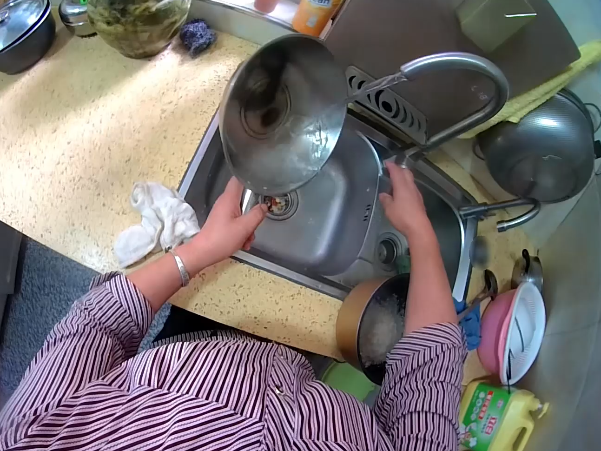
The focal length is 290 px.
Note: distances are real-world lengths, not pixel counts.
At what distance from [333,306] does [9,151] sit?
741mm

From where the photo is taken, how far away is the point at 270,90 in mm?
408

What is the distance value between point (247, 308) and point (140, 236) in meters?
0.219

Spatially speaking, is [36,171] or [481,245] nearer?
[36,171]

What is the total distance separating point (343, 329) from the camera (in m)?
0.509

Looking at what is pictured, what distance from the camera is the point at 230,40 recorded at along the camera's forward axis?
544 millimetres

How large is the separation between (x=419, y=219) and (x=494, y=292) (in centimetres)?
47.3

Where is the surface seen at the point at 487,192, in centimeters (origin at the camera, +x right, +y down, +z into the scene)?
(62.0, -11.1, 78.3)

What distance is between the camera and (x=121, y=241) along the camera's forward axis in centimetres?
39.5

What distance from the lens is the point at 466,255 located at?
2.355 feet

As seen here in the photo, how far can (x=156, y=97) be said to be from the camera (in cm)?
47.0

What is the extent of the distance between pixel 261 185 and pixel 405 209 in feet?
0.745

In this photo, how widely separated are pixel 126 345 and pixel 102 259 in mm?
171

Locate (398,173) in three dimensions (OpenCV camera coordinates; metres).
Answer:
(0.178, -0.091, 0.484)

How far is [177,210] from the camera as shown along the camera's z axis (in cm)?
43.1

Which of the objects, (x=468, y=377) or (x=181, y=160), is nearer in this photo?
(x=181, y=160)

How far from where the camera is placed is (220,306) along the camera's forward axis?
0.456 m

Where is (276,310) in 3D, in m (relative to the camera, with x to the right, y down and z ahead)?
(-0.039, 0.150, 0.492)

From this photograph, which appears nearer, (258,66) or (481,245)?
(258,66)

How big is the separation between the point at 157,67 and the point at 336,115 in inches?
14.96

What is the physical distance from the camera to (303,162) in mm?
483
